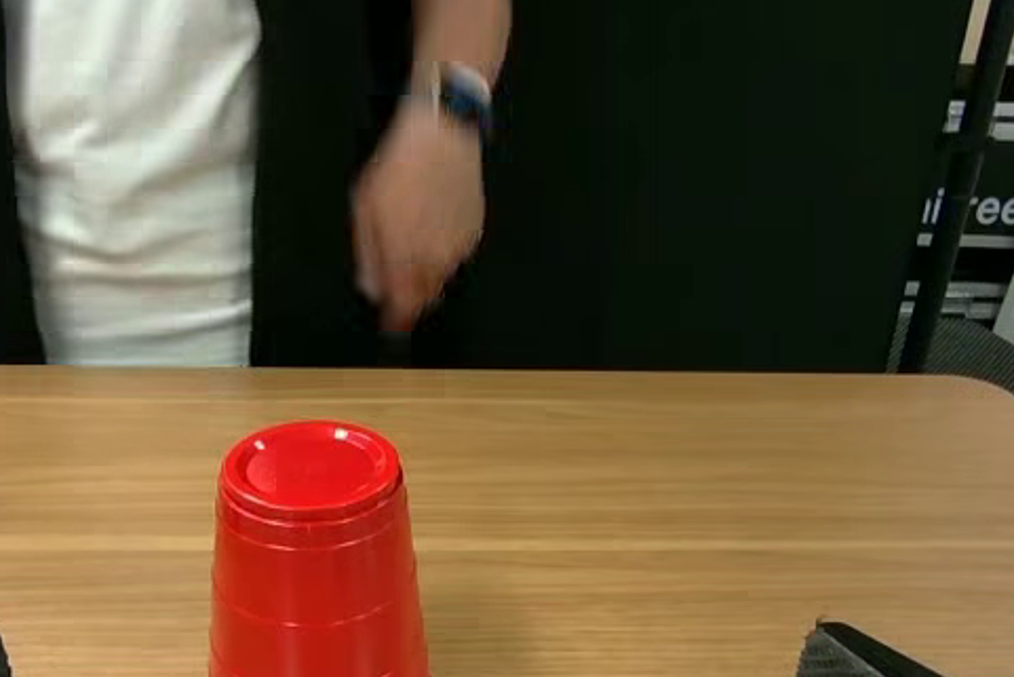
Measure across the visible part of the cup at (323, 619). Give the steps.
Actual size: about 7.5 cm
Opposite edges: (211, 619), (422, 619)
Size in pixels = 422 - 211 = 211 px
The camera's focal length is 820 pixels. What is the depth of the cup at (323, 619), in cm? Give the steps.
Depth = focal length * actual size / size in pixels = 820 * 7.5 / 211 = 29.1 cm
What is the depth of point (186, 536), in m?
0.437
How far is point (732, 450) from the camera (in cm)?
52.8
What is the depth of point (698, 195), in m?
0.919
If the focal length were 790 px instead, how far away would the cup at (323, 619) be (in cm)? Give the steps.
Depth = focal length * actual size / size in pixels = 790 * 7.5 / 211 = 28.1 cm
